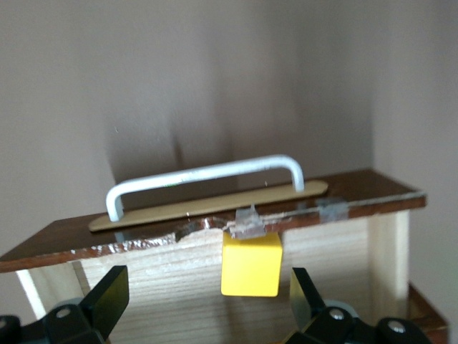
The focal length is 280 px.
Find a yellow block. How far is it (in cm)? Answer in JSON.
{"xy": [252, 261], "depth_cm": 22.3}
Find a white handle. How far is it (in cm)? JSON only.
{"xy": [273, 161], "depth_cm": 21.8}
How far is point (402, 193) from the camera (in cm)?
19.8
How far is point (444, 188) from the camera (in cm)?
39.4
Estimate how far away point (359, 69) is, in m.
0.35
